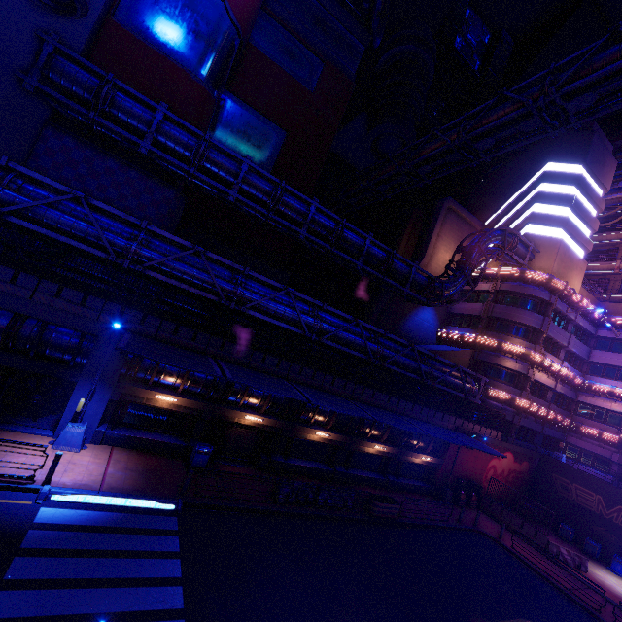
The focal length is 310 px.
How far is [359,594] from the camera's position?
39.7 feet

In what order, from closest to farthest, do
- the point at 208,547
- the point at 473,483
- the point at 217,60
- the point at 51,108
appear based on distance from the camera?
the point at 208,547, the point at 51,108, the point at 217,60, the point at 473,483

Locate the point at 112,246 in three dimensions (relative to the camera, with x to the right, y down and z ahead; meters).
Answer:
(-8.63, -2.81, 13.51)

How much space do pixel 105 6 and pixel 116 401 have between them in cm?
2088

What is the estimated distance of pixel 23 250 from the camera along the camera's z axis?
46.8 ft

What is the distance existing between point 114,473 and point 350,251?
19.1 metres

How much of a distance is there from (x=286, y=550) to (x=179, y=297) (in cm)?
1259

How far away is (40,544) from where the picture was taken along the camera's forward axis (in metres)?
9.26

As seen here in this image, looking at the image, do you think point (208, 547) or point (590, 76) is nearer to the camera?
point (208, 547)

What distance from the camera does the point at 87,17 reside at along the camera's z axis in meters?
16.0

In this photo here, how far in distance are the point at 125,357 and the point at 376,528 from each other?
16.4 meters

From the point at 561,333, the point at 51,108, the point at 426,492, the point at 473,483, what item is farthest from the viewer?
the point at 561,333

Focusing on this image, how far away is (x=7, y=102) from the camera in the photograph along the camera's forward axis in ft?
46.7

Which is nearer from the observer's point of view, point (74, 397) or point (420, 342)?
point (74, 397)

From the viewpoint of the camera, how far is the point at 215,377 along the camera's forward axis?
42.6 feet

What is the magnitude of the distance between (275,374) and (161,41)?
2100cm

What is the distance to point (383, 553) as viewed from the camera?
15.4 metres

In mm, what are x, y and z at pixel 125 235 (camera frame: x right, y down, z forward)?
(-8595, -3497, 14438)

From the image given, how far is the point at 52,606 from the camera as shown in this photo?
7.80 metres

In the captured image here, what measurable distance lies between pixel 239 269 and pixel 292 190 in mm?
7575

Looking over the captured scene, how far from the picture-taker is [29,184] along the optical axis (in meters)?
13.0

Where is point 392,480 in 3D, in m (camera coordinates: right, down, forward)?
(6.12, 12.79, 23.45)
